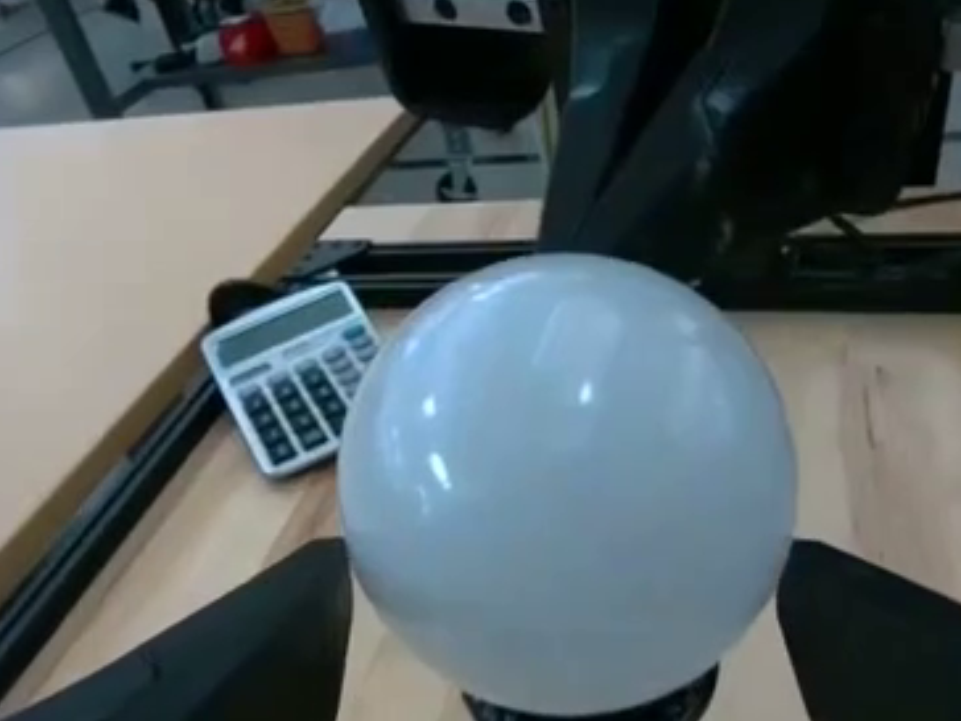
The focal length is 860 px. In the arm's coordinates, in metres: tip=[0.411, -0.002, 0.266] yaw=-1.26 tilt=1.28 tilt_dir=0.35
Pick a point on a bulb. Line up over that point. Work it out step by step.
Bulb: pixel (563, 484)
Where the gripper would land: (570, 576)
Error right in the picture ≈ 0.001 m
Error up in the picture ≈ -0.007 m, after correcting for the viewing angle (in raw pixels, the point is above the landing spot)
Picture right, in the arm's axes = (cos(yaw), sin(yaw)) = (cos(-1.26), sin(-1.26)) = (0.306, -0.952)
Picture up, in the arm's axes = (-sin(yaw), cos(yaw)) = (0.952, 0.306)
Move = error right × picture right + error up × picture up = 0.001 × (0.306, -0.952) + (-0.007) × (0.952, 0.306) = (-0.006, -0.003) m
Target = tip + move = (0.411, -0.002) + (-0.006, -0.003) = (0.405, -0.005) m
Length of the move = √((-0.006)² + (-0.003)²) = 0.007 m
Lined up already (within 0.02 m)? 0.007 < 0.02, so yes
